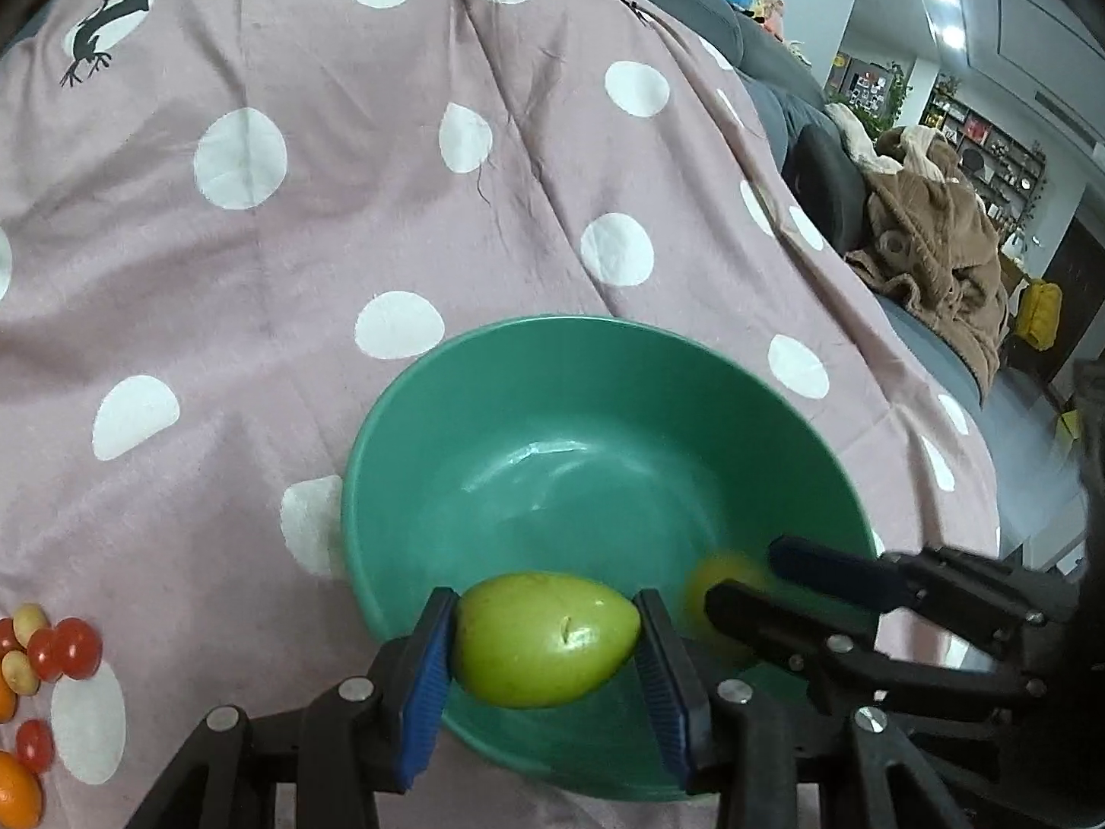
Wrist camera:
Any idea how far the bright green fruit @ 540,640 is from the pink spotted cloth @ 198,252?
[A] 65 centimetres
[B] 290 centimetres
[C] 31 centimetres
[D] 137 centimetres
[C] 31 centimetres
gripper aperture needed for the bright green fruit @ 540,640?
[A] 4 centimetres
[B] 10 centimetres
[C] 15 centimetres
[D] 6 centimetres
[A] 4 centimetres
